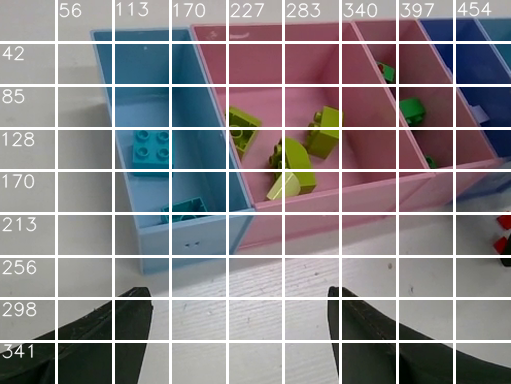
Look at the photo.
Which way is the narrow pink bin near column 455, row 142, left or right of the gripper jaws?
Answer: For the narrow pink bin near column 455, row 142, it's right.
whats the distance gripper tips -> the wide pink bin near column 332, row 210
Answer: 175 mm, roughly.
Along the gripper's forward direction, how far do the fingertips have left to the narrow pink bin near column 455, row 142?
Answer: I'd say 224 mm.
